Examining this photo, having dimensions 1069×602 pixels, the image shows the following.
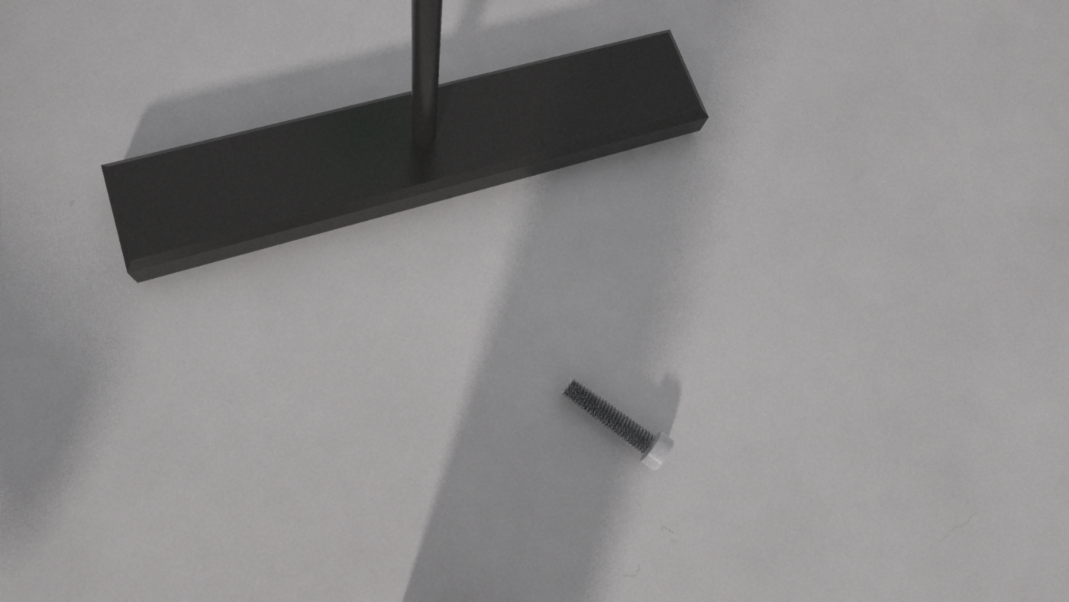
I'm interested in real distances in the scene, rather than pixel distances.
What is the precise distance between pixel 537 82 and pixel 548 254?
0.048 m

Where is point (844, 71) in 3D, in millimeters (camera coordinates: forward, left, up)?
(264, -97, 72)

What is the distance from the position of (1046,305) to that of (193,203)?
0.241 m

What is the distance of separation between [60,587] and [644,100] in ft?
0.625

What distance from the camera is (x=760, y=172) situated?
0.818ft

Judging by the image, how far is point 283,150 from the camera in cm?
21.8

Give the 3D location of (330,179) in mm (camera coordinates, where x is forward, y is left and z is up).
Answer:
(218, 53, 31)

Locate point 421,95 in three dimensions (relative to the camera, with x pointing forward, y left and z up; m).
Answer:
(0.199, 0.027, 0.049)

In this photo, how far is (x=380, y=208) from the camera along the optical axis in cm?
22.1

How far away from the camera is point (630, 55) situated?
0.790 feet

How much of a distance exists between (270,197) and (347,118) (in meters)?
0.029

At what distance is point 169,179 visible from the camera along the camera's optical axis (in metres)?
0.212

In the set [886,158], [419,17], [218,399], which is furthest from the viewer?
[886,158]

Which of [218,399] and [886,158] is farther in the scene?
[886,158]

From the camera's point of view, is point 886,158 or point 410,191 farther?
point 886,158

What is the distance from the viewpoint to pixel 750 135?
0.829 ft

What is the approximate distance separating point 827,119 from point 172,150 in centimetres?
18.8

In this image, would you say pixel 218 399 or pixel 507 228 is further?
pixel 507 228

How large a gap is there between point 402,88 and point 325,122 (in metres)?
0.030

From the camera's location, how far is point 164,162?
213 millimetres

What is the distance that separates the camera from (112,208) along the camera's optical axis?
0.209 meters

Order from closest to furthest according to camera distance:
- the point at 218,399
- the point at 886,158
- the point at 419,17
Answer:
the point at 419,17 < the point at 218,399 < the point at 886,158

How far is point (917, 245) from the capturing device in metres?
0.249
